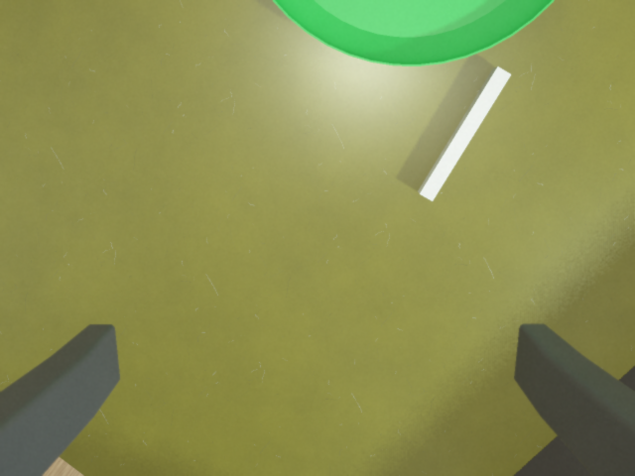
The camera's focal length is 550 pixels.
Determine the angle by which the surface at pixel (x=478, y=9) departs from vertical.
Approx. 90 deg
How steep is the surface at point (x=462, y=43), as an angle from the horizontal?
Approx. 39 deg
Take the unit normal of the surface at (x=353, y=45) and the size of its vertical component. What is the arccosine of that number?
Approx. 41 deg
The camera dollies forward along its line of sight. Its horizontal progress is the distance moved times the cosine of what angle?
Approx. 77 deg
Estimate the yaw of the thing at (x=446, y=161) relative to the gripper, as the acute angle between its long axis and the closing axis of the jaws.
Approx. 61 deg
